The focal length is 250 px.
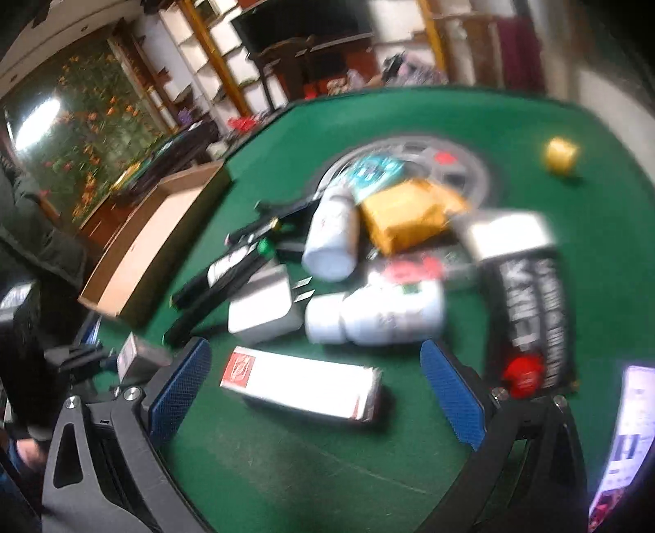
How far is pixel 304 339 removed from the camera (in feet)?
0.530

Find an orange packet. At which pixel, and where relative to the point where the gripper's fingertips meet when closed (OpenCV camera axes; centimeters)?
(409, 213), offset (6.1, -7.3, 2.5)

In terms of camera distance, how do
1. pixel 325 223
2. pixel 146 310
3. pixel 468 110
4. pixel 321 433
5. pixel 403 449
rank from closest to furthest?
pixel 403 449, pixel 321 433, pixel 325 223, pixel 146 310, pixel 468 110

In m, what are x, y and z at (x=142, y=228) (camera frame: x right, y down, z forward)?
(-0.331, -0.078, 0.397)

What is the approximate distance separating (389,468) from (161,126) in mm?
3465

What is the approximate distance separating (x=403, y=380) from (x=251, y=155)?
448mm

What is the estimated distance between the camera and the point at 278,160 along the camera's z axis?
363 millimetres

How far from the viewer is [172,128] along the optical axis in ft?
7.980

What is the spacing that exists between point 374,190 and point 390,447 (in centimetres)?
18.5

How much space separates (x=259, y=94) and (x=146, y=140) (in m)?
1.435

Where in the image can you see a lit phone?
(630,435)

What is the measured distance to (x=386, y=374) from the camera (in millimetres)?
128

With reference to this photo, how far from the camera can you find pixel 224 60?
6.137ft

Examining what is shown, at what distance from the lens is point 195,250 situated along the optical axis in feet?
0.933

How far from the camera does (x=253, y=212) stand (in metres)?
0.287

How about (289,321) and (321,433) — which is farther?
(289,321)

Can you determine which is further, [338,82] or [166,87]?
[166,87]

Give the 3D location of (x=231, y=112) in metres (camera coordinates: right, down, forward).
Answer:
(-0.959, -1.817, 2.391)

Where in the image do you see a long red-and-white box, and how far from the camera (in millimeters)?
(303, 386), 111 millimeters

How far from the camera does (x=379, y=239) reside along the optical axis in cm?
16.6
